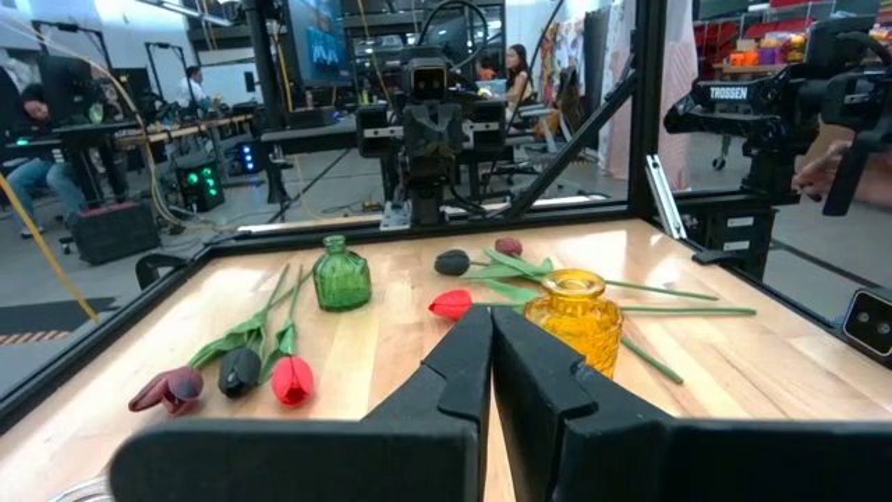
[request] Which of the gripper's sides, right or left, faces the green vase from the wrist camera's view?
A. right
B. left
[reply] B
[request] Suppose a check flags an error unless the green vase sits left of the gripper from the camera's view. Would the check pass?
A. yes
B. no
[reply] A
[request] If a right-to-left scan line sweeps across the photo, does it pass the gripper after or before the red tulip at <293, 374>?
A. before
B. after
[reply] A
